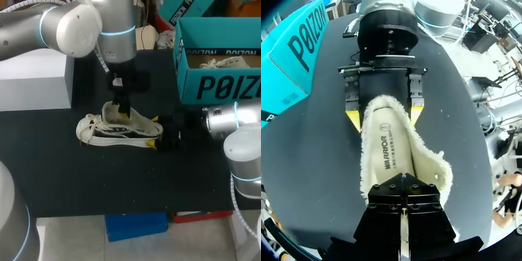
Q: Could you estimate how far the point at (418, 195) is from the camera?
(a) 3.3 cm
(b) 14.4 cm
(c) 6.9 cm
A: (c)
Q: Distance between the point at (452, 95) and the insole at pixel (390, 152) please
(a) 19.9 cm
(b) 29.1 cm
(c) 13.6 cm
(d) 42.4 cm
A: (a)
Q: If you measured from the camera, would the point at (452, 95) or the insole at pixel (390, 152) be closer?
(a) the point at (452, 95)
(b) the insole at pixel (390, 152)
A: (b)
Q: Can you tell me which is farther away, the point at (371, 49) or the point at (389, 209)?
(a) the point at (389, 209)
(b) the point at (371, 49)
A: (b)
Q: What's the as-the-crow-flies distance from the point at (371, 49) to the point at (458, 145)?
(a) 24.3 cm
(b) 37.7 cm
(c) 10.1 cm
(d) 15.6 cm
A: (a)
Q: what depth is the point at (458, 145) at
(a) 38.8 cm
(b) 21.7 cm
A: (b)
Q: Estimate how far the point at (379, 101) lies from the point at (418, 195) in the physical scene.
(a) 4.3 cm
(b) 13.8 cm
(c) 7.7 cm
A: (b)
Q: How far into the scene is the point at (363, 52), counting from the camera?
(a) 13.4 cm
(b) 23.5 cm
(c) 7.6 cm
A: (a)
